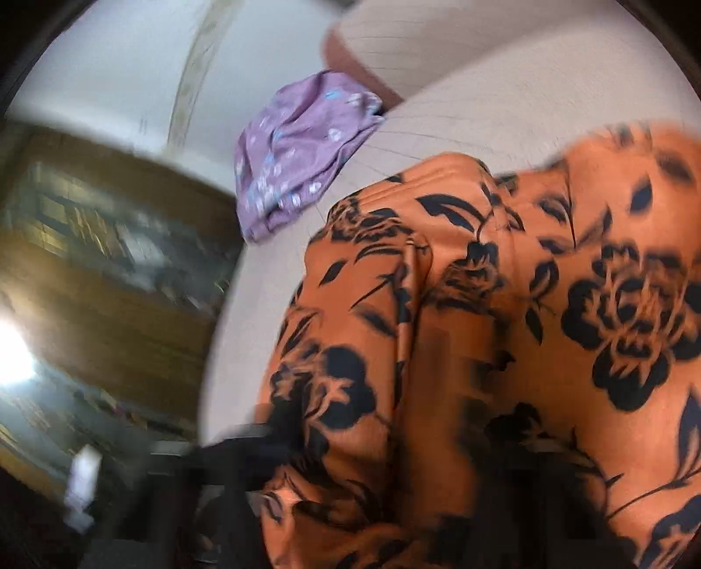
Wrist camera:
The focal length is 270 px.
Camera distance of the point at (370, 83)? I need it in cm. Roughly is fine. 37 centimeters from the camera.
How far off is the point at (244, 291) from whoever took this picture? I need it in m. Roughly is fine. Looks like 0.59 meters.
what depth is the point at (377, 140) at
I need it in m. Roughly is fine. Somewhere near 0.37 meters.
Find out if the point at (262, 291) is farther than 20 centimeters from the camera Yes
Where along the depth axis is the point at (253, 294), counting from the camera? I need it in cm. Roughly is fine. Its depth is about 52 centimeters.
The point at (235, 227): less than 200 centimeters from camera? Yes
